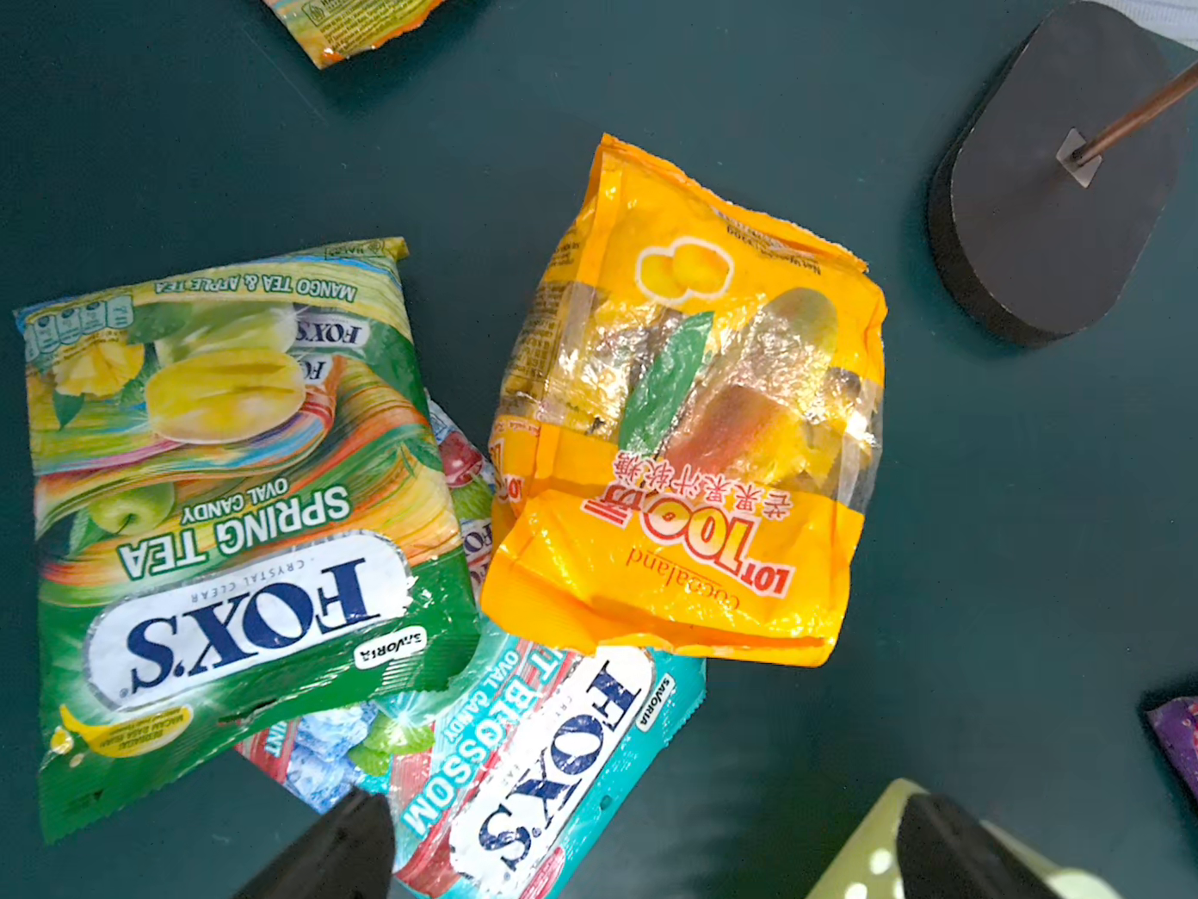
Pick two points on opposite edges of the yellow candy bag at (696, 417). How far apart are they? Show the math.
Physical size ≈ 14.4 cm
Opposite edges: (506, 375), (879, 458)
Size in the image = sqrt((879 - 506)^2 + (458 - 375)^2) = 382 px
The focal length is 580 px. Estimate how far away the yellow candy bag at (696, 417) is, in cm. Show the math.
Distance from the camera = focal length * physical size / size in the image = 580 * 14.4 / 382 = 21.9 cm
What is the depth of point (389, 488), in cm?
19.5
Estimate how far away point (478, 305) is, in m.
0.249
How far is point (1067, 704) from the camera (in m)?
0.293
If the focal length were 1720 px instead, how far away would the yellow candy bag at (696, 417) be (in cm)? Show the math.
Distance from the camera = focal length * physical size / size in the image = 1720 * 14.4 / 382 = 64.8 cm
